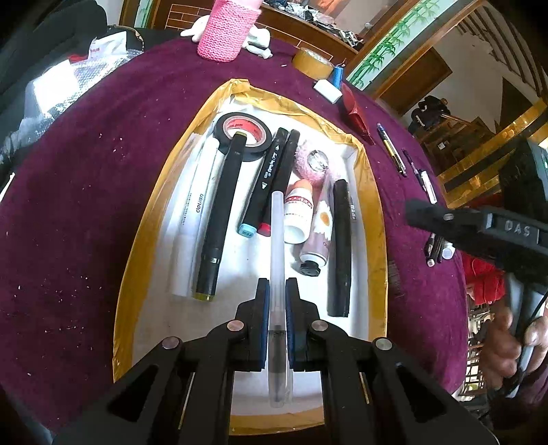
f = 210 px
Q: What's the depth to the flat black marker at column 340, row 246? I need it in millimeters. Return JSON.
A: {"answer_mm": 187}
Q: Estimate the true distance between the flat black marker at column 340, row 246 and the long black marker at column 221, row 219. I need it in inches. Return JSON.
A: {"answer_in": 4.3}
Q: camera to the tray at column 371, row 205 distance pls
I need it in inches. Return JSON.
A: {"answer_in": 8.1}
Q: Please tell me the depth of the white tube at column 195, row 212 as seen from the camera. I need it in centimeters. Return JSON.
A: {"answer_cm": 14.4}
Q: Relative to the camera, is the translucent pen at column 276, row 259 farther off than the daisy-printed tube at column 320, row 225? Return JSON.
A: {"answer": false}
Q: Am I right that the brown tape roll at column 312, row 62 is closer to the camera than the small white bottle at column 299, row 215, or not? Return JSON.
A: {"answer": false}
